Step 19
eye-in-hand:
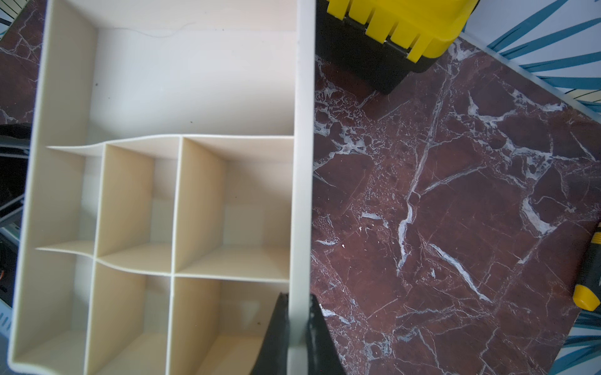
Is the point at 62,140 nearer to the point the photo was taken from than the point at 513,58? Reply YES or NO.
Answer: YES
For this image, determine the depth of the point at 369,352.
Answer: About 349 millimeters
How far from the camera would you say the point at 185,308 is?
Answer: About 106 millimeters
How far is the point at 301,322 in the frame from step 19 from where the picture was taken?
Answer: About 75 millimeters
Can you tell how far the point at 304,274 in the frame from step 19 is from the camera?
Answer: About 77 millimeters
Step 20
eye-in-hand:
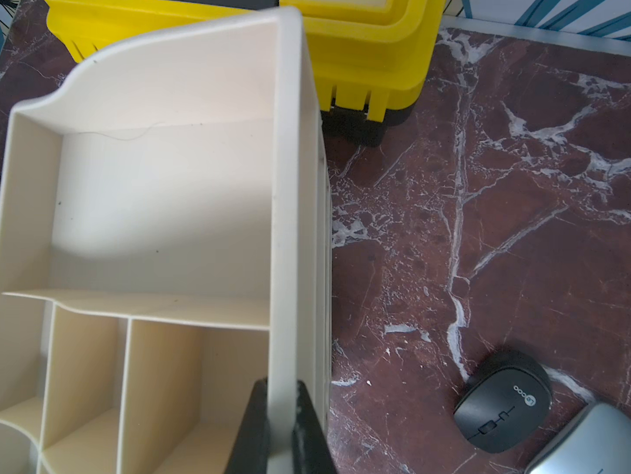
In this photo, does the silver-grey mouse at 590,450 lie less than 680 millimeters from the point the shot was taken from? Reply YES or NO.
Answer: YES
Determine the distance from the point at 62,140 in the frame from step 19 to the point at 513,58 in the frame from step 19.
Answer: About 634 millimeters
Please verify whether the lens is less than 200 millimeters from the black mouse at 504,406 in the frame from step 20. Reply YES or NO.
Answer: NO
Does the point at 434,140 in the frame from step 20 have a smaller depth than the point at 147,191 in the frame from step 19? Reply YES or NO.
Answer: NO
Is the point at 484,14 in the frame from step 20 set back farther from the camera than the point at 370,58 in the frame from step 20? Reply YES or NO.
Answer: YES
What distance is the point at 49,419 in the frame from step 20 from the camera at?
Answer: About 121 millimeters
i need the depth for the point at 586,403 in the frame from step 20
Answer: About 339 millimeters
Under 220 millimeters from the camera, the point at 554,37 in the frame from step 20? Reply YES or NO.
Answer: NO
